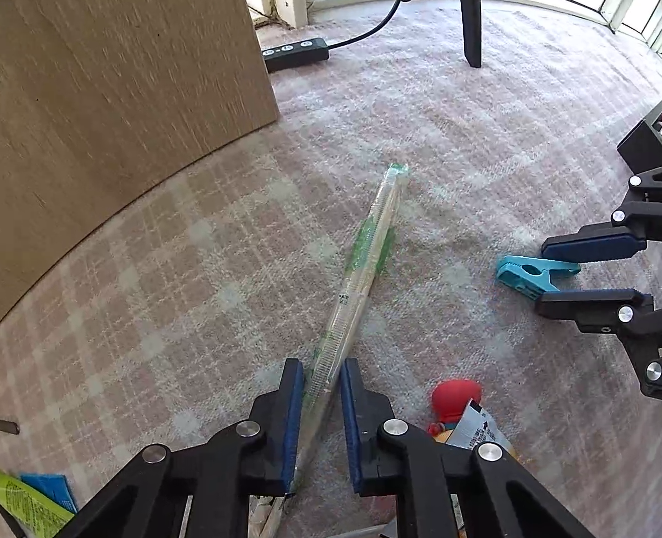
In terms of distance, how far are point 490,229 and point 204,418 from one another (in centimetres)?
16.6

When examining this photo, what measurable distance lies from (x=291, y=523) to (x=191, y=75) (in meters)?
0.214

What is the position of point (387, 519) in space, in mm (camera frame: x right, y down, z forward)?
(26, 109, 101)

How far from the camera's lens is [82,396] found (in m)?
0.118

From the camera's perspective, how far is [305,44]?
0.176 m

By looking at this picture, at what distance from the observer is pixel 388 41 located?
198mm

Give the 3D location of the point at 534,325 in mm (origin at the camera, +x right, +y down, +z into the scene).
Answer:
(102, 27, 128)

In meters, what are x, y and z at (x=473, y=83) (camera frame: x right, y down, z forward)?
(0.107, -0.141, 0.183)

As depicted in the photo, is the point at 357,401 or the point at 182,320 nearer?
the point at 357,401

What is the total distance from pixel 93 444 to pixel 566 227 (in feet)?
0.978

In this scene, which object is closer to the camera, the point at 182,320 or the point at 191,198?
the point at 182,320

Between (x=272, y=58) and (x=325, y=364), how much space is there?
0.638 feet

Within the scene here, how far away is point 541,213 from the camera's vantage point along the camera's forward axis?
0.148 m

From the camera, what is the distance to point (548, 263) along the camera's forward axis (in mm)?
124

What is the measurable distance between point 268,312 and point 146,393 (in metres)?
0.074

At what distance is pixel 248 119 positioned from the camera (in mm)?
156

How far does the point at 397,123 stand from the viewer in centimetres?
16.7

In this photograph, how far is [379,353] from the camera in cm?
12.7

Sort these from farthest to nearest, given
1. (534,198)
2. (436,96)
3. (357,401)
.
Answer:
(436,96) > (534,198) > (357,401)

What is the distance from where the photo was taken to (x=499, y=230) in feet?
0.473

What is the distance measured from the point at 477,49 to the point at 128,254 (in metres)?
0.285

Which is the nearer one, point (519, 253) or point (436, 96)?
point (519, 253)

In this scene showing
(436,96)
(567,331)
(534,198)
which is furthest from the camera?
(436,96)
